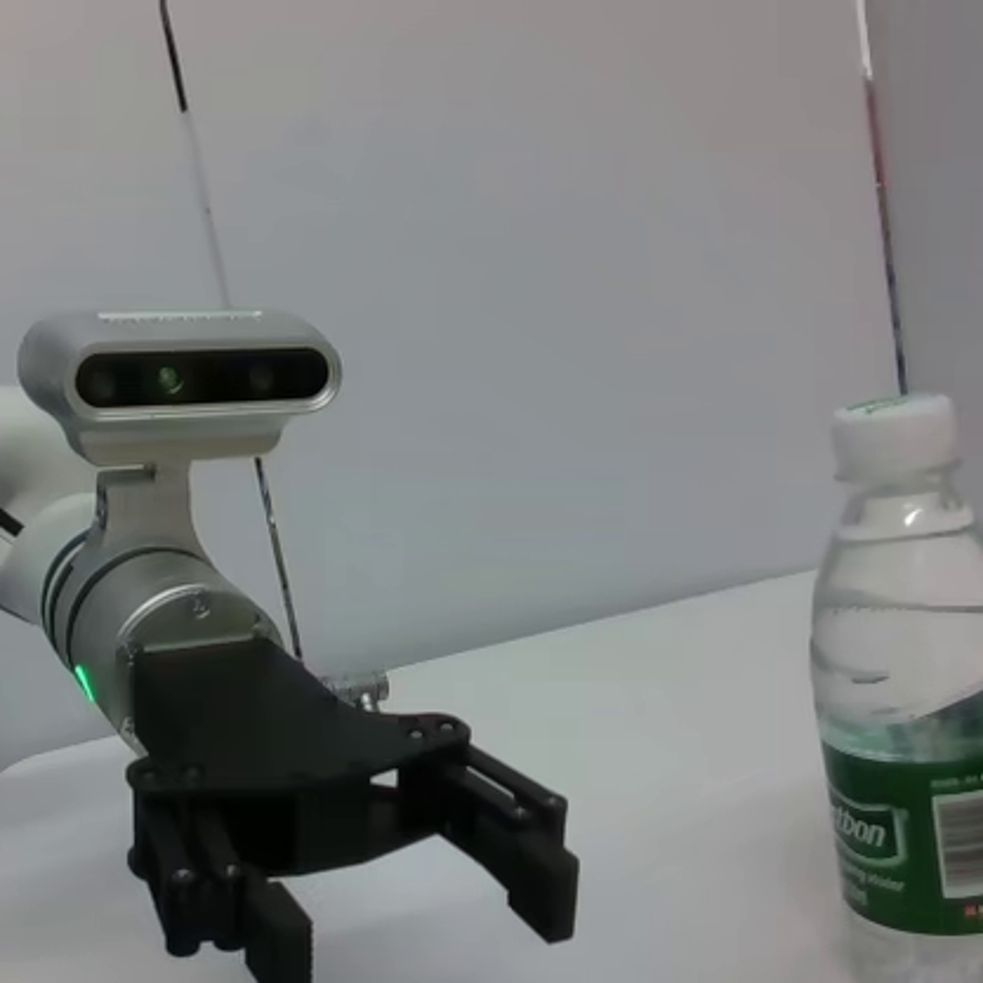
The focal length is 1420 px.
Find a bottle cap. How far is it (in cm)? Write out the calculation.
Location: (892, 437)
Edges: (889, 400), (900, 477)
Span in pixels = √((900 - 889)² + (477 - 400)²) = 78 px
True span ≈ 2.1 cm
Distance = focal length × true span / span in pixels = 1420 × 2.1 / 78 = 38.2 cm
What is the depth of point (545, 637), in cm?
88.2
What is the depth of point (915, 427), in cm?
38.7
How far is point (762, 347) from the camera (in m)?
0.884
